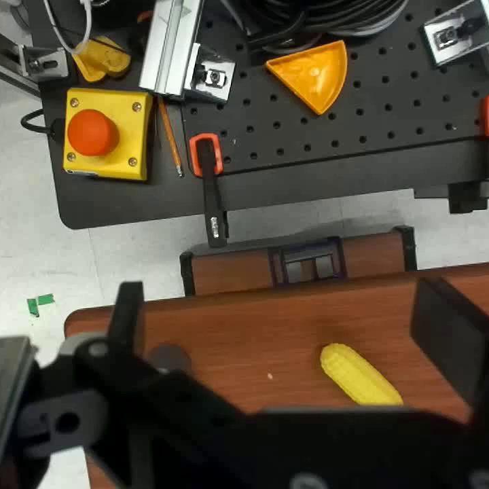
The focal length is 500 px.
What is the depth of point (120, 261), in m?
1.25
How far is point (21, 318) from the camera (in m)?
1.29
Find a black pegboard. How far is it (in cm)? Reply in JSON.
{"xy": [367, 136], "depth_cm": 46.7}
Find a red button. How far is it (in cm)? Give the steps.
Position in the image: (92, 132)
Edge pixels: (74, 116), (109, 151)
Size in pixels = sqrt((109 - 74)**2 + (151 - 116)**2) = 49 px
True size ~ 4.2 cm
Distance from the camera = focal length * true size / size in pixels = 500 * 4.2 / 49 = 42.9 cm
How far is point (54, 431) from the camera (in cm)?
11.1
